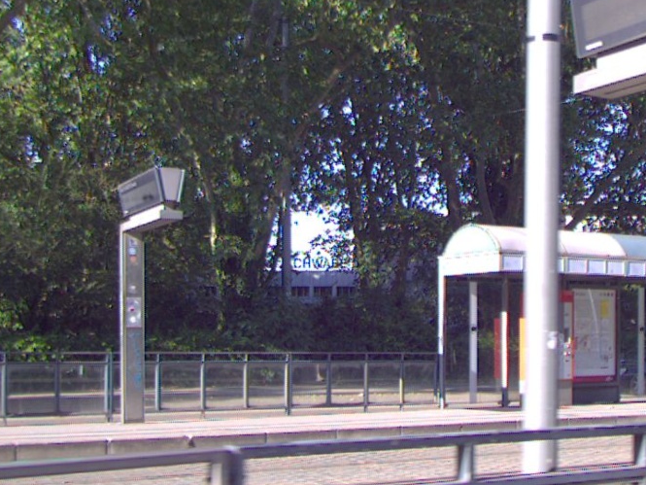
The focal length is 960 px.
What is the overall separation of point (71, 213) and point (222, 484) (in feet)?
56.4

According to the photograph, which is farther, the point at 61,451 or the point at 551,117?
the point at 61,451

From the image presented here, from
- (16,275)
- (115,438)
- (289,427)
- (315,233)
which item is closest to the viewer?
(115,438)

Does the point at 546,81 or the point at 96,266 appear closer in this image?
the point at 546,81

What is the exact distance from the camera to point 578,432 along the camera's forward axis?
109 inches

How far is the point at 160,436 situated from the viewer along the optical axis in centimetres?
1125

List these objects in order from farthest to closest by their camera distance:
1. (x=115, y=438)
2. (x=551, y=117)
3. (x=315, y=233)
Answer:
1. (x=315, y=233)
2. (x=115, y=438)
3. (x=551, y=117)

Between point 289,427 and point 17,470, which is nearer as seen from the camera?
point 17,470

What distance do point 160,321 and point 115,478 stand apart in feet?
64.3

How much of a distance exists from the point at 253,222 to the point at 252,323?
4.41 metres

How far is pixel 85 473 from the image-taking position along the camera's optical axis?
1032cm

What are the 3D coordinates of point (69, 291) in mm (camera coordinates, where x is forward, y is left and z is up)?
(25006, 6513, -1237)

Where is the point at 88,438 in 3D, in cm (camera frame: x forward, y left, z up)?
(1084, 266, -215)

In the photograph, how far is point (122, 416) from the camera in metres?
13.2

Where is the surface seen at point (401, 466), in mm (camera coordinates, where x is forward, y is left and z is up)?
(10621, -892, -2435)

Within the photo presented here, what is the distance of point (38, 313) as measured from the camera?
28.2 meters

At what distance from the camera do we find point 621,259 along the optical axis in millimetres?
16507

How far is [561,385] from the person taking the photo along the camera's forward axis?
1707 centimetres

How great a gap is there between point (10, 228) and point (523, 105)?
2350 centimetres

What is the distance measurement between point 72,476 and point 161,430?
5.20 ft

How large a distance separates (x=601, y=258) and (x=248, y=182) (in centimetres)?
1128

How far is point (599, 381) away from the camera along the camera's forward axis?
59.6ft

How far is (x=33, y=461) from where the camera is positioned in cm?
1050
